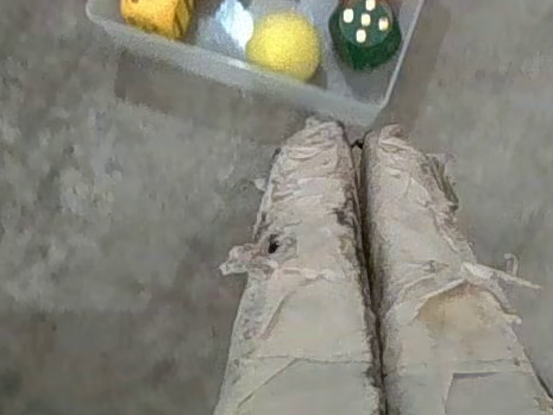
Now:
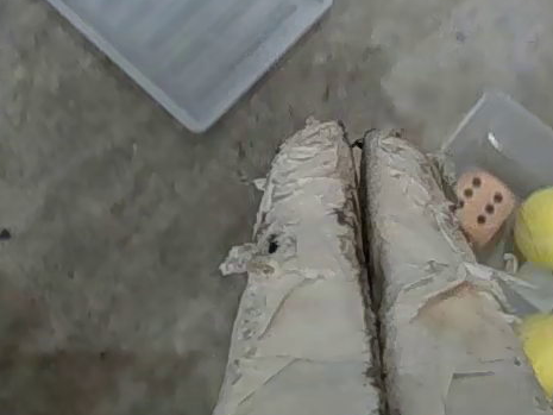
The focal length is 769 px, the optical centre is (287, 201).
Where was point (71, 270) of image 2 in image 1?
out of view
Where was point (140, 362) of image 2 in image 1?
out of view
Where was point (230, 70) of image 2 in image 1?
out of view
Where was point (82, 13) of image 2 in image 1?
out of view
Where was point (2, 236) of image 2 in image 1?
out of view
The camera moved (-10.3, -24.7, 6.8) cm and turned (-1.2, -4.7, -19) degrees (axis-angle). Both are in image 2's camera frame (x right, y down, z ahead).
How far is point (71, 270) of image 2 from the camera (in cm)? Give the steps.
Same point in image 1: out of view, so can't triangulate
Depth ≈ 65.6 cm
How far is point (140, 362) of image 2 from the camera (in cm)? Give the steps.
Same point in image 1: out of view, so can't triangulate
Depth ≈ 63.4 cm
